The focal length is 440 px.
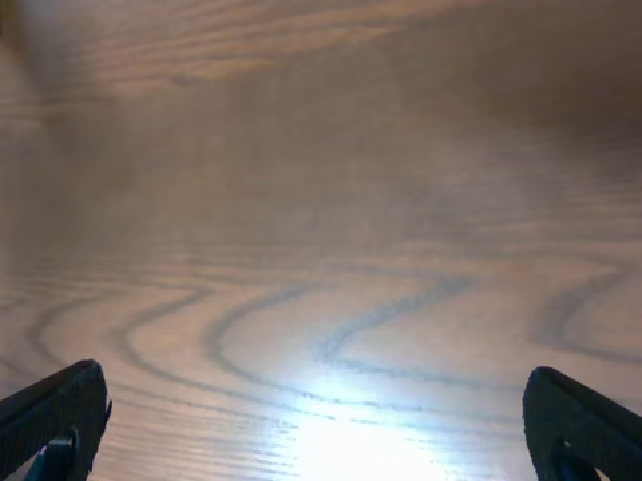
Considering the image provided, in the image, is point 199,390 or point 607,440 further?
point 199,390

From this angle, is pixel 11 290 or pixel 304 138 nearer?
pixel 304 138

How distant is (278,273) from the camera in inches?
12.65

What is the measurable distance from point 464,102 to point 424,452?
0.739ft

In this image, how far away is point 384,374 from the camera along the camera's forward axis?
0.28 metres

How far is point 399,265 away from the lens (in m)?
0.29

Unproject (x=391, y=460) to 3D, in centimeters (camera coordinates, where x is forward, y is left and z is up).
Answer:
(27.8, -4.5, -14.1)

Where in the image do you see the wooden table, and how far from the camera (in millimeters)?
[329,201], 313 millimeters

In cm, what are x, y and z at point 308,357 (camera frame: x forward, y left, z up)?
(30.6, 0.9, -8.3)

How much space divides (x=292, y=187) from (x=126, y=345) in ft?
0.65

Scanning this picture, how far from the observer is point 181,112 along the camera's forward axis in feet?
1.22

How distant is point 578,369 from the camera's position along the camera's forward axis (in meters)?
0.25

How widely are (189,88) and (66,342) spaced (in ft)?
0.85

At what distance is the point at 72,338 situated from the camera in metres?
0.39

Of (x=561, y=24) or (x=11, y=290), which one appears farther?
(x=11, y=290)

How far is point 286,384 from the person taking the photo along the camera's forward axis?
1.017 feet

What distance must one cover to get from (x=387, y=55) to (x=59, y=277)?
1.160ft

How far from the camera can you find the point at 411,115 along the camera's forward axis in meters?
0.30
